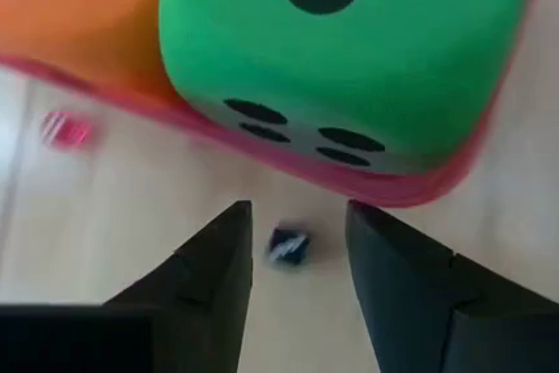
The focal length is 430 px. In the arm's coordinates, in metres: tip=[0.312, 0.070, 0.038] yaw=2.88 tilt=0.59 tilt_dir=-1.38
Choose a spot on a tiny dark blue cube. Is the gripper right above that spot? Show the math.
Tiny dark blue cube: at (288, 245)
Where the gripper would land: (331, 215)
Gap right in the picture ≈ -0.016 m
Gap up in the picture ≈ -0.011 m
Picture right, in the arm's axes = (cos(yaw), sin(yaw)) = (cos(2.88), sin(2.88)) = (-0.966, 0.259)
Picture up, in the arm's axes = (-sin(yaw), cos(yaw)) = (-0.259, -0.966)
Move = gap right × picture right + gap up × picture up = -0.016 × (-0.966, 0.259) + (-0.011) × (-0.259, -0.966) = (0.018, 0.006) m
Target = tip + move = (0.312, 0.070) + (0.018, 0.006) = (0.330, 0.076) m
Distance to move = √(0.018² + 0.006²) = 0.019 m
Lined up (within 0.02 m)? 0.019 < 0.02, so yes
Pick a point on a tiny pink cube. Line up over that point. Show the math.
Tiny pink cube: at (66, 134)
Where the gripper would land: (331, 215)
Gap right in the picture ≈ -0.122 m
Gap up in the picture ≈ 0.038 m
Picture right, in the arm's axes = (cos(yaw), sin(yaw)) = (cos(2.88), sin(2.88)) = (-0.966, 0.259)
Picture up, in the arm's axes = (-sin(yaw), cos(yaw)) = (-0.259, -0.966)
Move = gap right × picture right + gap up × picture up = -0.122 × (-0.966, 0.259) + 0.038 × (-0.259, -0.966) = (0.108, -0.068) m
Target = tip + move = (0.312, 0.070) + (0.108, -0.068) = (0.420, 0.002) m
Distance to move = √(0.108² + (-0.068)²) = 0.128 m
Already lined up (within 0.02 m)? 0.128 ≥ 0.02, so no
